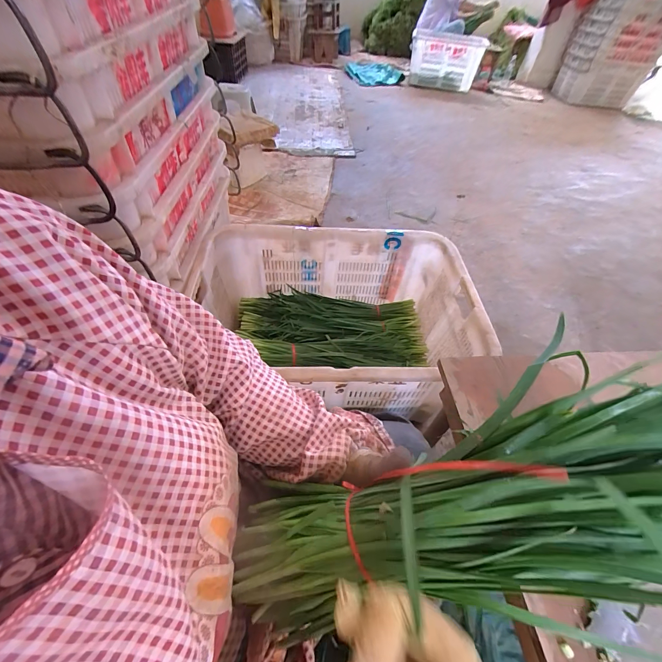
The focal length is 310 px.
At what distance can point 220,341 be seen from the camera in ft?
1.077

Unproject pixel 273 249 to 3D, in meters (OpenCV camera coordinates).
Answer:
(-0.158, -0.224, 0.862)

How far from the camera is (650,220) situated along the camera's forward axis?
5.187 feet

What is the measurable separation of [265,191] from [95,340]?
140.7cm

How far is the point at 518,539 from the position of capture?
226 millimetres

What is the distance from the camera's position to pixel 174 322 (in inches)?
10.47

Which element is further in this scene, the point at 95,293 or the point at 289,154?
the point at 289,154

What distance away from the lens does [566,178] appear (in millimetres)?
1760

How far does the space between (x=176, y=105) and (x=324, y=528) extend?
0.793 m

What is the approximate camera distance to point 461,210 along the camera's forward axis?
1.562 meters

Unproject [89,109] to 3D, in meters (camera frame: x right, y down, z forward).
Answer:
(-0.329, -0.302, 0.428)

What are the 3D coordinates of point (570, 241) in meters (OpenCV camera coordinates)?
(1.094, -0.408, 1.431)

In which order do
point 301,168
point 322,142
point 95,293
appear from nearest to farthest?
point 95,293
point 301,168
point 322,142

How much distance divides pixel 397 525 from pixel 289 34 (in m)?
2.822

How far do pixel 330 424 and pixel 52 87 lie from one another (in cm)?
48.7

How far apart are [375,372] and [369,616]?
423 mm

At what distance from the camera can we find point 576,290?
1.215 metres

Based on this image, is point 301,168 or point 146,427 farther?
point 301,168

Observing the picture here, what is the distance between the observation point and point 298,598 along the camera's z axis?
279 millimetres

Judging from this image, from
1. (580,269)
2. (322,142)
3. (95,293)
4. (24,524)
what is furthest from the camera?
(322,142)

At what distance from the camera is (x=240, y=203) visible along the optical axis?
137.3 centimetres

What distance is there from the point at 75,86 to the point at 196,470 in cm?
48.9

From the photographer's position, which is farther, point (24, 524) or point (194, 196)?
point (194, 196)
